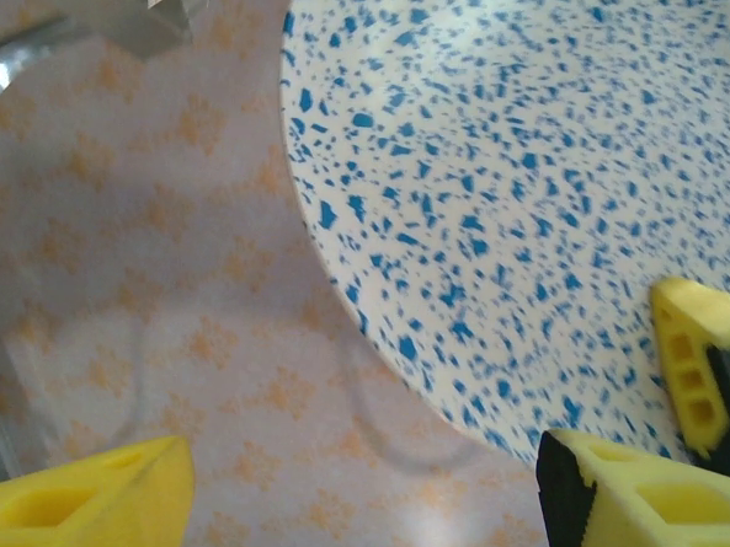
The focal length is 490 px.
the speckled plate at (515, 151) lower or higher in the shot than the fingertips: Higher.
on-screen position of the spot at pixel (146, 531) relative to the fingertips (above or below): Below.
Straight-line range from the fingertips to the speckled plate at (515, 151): 0.132 m.
